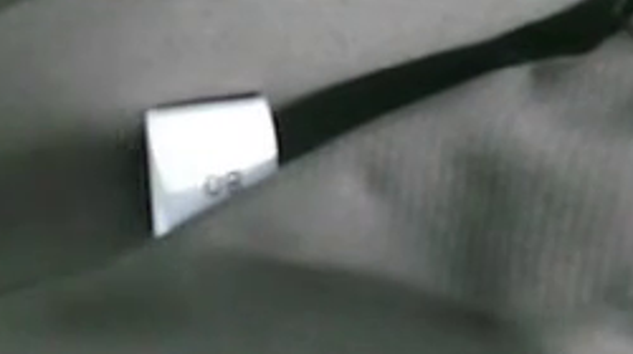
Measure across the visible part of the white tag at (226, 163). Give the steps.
Real size ≈ 1.5 cm
Opposite edges: (147, 171), (276, 159)
Apparent size = sqrt((276 - 147)^2 + (171 - 159)^2) = 130 px
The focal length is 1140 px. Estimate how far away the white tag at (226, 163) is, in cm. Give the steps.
Depth = focal length * real size / apparent size = 1140 * 1.5 / 130 = 13.2 cm
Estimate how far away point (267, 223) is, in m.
0.131
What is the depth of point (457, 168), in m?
0.129
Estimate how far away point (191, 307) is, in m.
0.132
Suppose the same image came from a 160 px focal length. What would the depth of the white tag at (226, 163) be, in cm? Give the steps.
Depth = focal length * real size / apparent size = 160 * 1.5 / 130 = 1.8 cm
